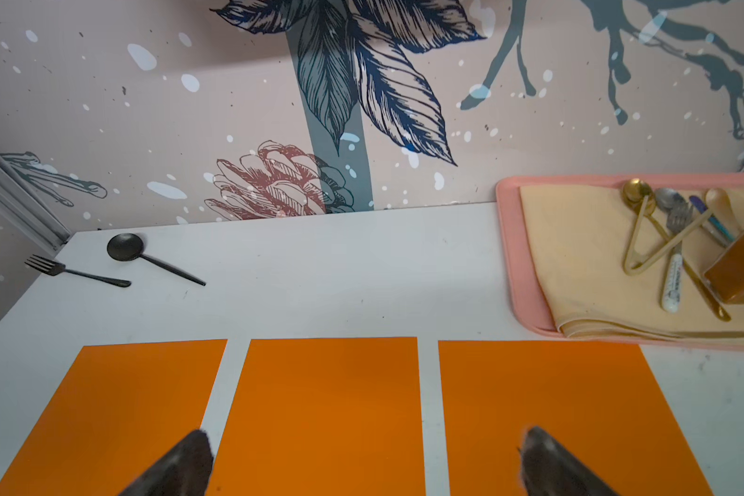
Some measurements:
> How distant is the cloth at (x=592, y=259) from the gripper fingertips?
~0.426 metres
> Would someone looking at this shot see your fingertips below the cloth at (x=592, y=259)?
yes
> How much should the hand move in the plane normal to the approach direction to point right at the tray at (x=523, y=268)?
0.205 metres right, 0.100 metres down
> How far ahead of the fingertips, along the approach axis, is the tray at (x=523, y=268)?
~0.304 metres
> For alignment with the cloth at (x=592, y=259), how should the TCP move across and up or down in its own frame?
0.289 metres right, 0.087 metres down
